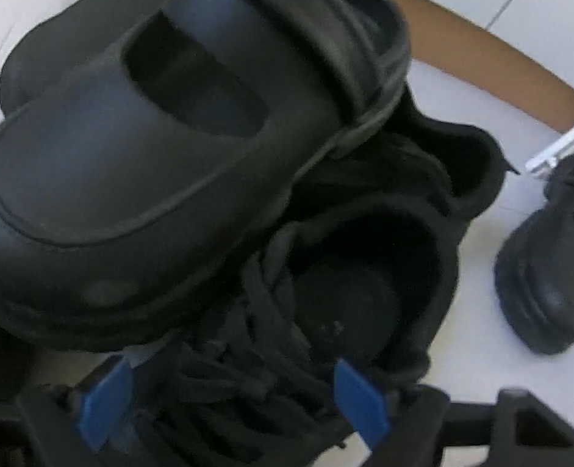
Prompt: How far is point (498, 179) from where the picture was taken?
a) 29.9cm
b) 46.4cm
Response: a)

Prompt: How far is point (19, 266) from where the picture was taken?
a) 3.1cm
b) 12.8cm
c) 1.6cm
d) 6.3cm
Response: b)

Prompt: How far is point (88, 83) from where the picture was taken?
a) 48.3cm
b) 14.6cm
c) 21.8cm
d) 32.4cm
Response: b)

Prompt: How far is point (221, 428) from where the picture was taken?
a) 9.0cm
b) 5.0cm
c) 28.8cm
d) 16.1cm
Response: d)

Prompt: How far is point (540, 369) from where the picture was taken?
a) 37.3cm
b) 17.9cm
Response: a)

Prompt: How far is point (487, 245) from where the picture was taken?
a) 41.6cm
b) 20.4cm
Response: a)

